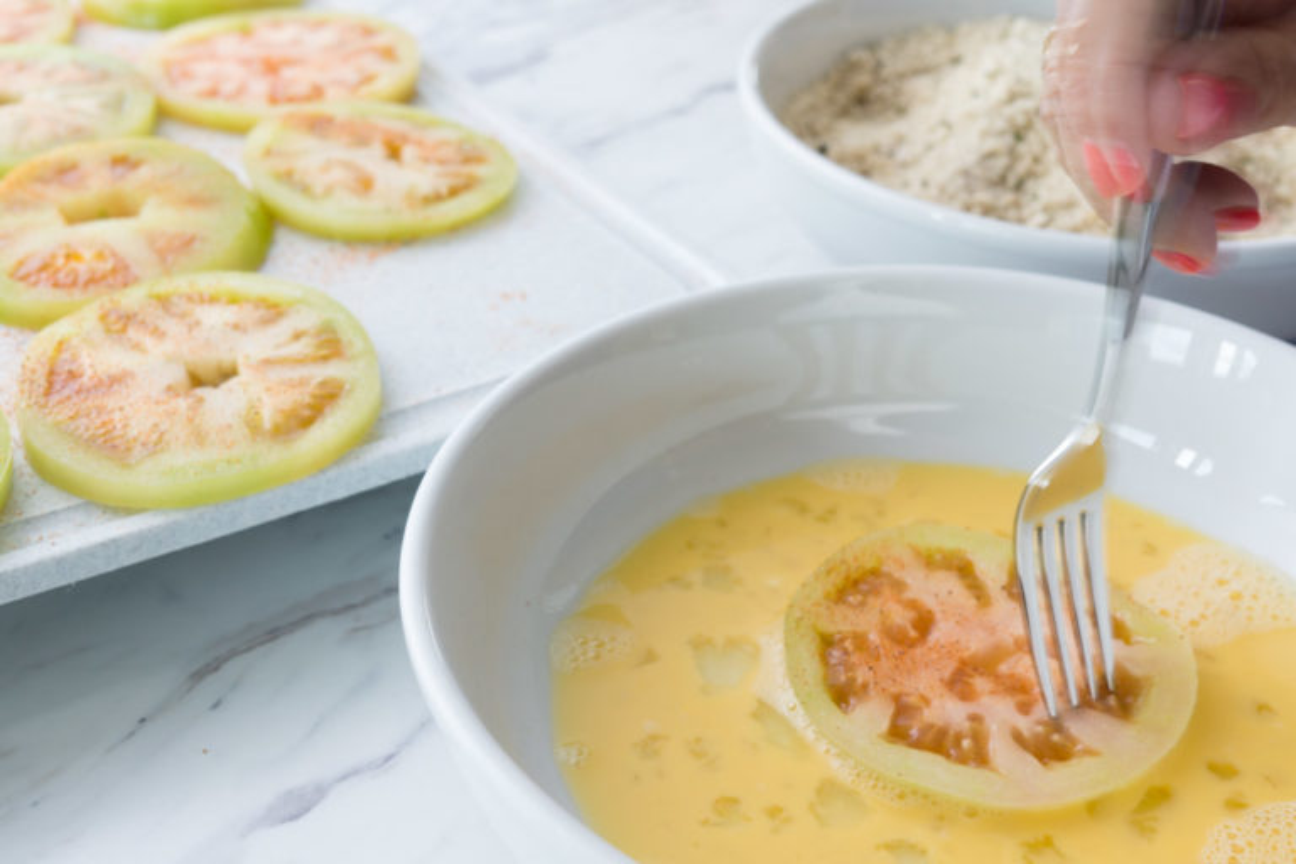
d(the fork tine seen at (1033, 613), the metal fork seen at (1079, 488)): 31 mm
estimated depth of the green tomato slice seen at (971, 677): 402 mm
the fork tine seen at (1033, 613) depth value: 400 mm
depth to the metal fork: 418 mm
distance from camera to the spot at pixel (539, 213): 607 mm
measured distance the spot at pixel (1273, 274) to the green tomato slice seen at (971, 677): 143 mm
